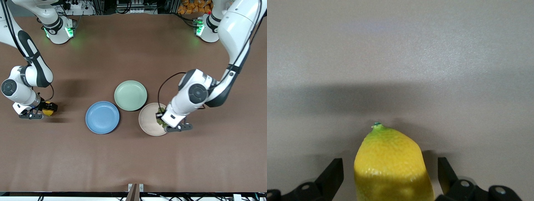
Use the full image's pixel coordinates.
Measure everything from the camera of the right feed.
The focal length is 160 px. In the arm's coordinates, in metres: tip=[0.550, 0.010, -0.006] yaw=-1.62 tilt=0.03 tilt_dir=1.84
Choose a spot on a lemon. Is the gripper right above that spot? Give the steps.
Lemon: at (390, 167)
Where the gripper would land: (390, 160)
Gap right in the picture ~ 0.004 m
Gap up in the picture ~ 0.021 m (as if seen from straight overhead; perspective puts the point's pixel below the landing spot)
Picture right, in the arm's axes = (cos(yaw), sin(yaw)) = (cos(-1.62), sin(-1.62)) = (-0.049, -0.999)
Picture up, in the arm's axes = (-sin(yaw), cos(yaw)) = (0.999, -0.049)
Move = gap right * picture right + gap up * picture up = 0.004 * (-0.049, -0.999) + 0.021 * (0.999, -0.049) = (0.021, -0.005) m
Goal = tip + move = (0.550, 0.010) + (0.021, -0.005) = (0.571, 0.005) m
Length of the move = sqrt(0.021**2 + (-0.005)**2) = 0.022 m
Lined up (within 0.02 m)? 0.022 >= 0.02, so no
